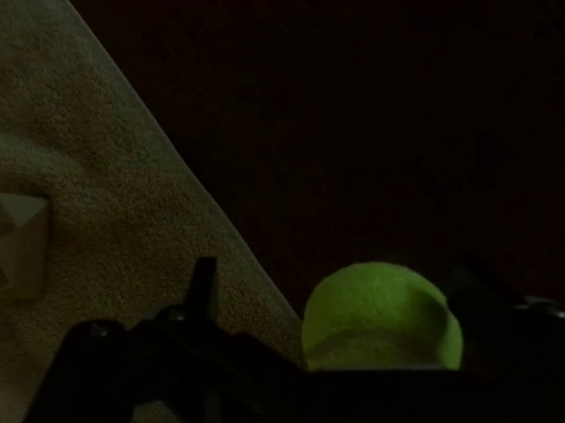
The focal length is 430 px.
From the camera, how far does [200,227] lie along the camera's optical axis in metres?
0.217

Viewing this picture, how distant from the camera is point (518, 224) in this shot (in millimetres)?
189

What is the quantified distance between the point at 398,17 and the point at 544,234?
11.1 cm

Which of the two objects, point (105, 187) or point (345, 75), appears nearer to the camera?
point (345, 75)

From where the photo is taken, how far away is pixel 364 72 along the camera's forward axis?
0.654 ft

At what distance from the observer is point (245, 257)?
21.6 centimetres

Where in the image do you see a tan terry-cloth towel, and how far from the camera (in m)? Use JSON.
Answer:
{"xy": [110, 176], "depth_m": 0.224}

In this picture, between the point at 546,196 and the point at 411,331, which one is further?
the point at 546,196

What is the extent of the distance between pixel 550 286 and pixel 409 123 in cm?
9.0

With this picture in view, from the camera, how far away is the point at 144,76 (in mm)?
227

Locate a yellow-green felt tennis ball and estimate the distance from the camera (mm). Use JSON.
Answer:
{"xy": [375, 311], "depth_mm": 156}

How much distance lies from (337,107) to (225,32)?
6.8 centimetres

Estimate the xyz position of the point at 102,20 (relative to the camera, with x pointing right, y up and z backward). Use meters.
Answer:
(-0.098, 0.105, -0.230)

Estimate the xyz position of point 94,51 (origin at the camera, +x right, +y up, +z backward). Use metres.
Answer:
(-0.103, 0.088, -0.230)

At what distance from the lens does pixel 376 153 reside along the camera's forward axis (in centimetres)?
20.1

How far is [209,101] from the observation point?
22.0 centimetres

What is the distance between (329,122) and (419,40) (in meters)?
0.051

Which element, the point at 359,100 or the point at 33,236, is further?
the point at 33,236

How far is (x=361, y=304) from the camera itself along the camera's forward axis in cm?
15.8
